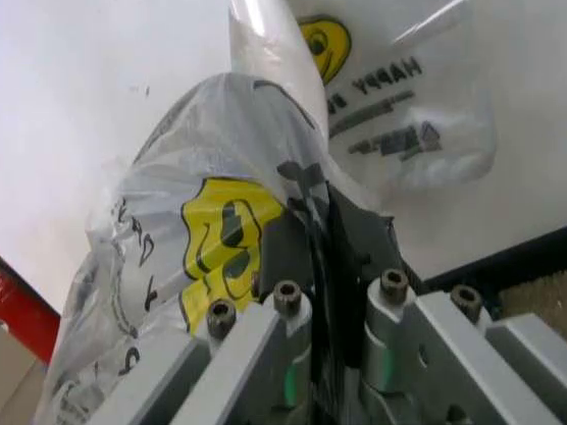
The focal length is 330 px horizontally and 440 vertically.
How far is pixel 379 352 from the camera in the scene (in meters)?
0.090

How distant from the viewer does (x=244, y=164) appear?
14.5cm

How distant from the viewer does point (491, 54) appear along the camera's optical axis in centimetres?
34.9

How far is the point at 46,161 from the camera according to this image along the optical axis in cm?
55.1

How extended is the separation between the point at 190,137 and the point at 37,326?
90.2 centimetres

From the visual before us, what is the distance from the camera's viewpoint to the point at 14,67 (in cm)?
47.4

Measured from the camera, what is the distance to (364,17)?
334 mm

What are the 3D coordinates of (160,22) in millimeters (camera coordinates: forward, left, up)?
(402, 152, 175)

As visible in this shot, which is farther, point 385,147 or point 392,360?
point 385,147

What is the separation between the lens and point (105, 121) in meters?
0.488

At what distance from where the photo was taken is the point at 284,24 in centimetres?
29.9

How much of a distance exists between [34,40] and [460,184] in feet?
1.933

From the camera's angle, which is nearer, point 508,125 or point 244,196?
point 244,196

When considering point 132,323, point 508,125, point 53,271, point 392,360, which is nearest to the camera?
point 392,360

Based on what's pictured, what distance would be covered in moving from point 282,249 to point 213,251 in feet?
0.165

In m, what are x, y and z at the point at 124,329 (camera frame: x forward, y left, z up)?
(0.162, 0.078, -0.043)

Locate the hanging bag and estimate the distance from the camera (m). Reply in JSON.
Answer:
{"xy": [382, 81], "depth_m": 0.367}

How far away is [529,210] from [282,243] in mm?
445
